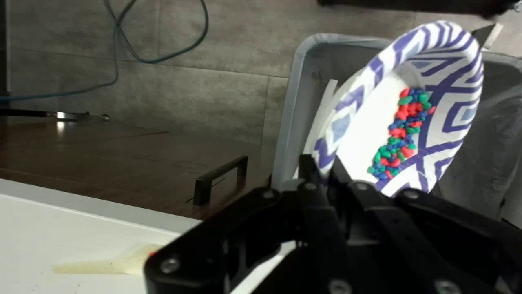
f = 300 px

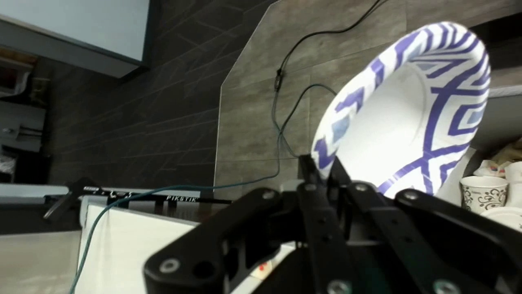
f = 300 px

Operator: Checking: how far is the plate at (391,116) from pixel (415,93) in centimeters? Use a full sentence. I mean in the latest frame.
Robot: The distance separating the plate at (391,116) and pixel (415,93) is roughly 2.1 cm.
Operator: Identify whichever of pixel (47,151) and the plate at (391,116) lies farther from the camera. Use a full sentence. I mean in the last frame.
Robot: Ranking pixel (47,151) and the plate at (391,116) by depth, the farther comes out as pixel (47,151).
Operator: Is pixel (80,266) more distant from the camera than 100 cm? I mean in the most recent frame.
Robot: No.
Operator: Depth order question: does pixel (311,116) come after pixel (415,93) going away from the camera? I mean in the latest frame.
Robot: Yes.
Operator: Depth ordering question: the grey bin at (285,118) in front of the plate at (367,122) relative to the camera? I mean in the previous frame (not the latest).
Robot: No.
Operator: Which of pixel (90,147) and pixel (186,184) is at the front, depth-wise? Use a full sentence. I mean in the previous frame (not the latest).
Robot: Checking pixel (90,147) against pixel (186,184), the one with less depth is pixel (186,184).
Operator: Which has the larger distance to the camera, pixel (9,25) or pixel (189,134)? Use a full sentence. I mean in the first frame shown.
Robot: Of pixel (9,25) and pixel (189,134), the one with the larger depth is pixel (9,25).
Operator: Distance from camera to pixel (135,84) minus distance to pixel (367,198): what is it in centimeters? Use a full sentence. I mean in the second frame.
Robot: Taking pixel (367,198) as the reference, pixel (135,84) is farther away by 304.8 cm.
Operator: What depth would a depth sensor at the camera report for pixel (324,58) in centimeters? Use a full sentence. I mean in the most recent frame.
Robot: By my estimate, pixel (324,58) is 148.5 cm from the camera.
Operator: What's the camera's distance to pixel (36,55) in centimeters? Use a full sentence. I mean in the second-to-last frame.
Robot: The distance between the lens and pixel (36,55) is 134.1 cm.
